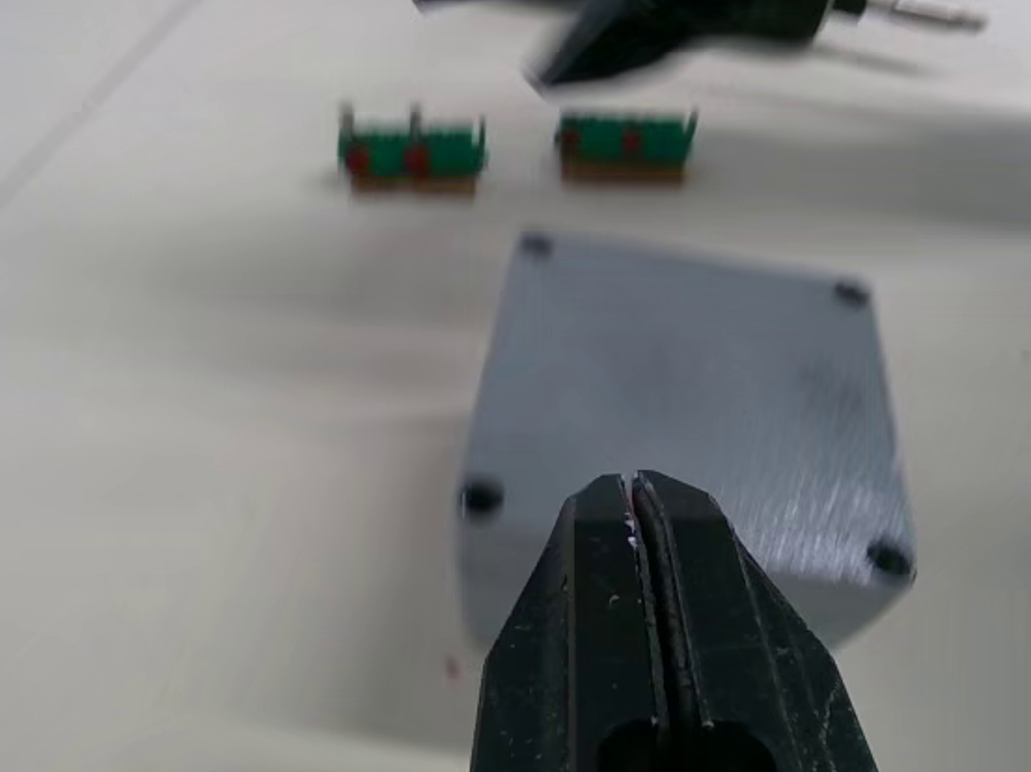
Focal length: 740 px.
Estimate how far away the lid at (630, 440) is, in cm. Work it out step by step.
Physical size ~ 7.8 cm
Endpoints: (469, 439), (898, 442)
Size in the image = sqrt((898 - 469)**2 + (442 - 439)**2) = 429 px
Depth = focal length * physical size / size in the image = 740 * 7.8 / 429 = 13.5 cm
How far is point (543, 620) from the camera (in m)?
0.07
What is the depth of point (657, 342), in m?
0.14
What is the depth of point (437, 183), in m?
0.25
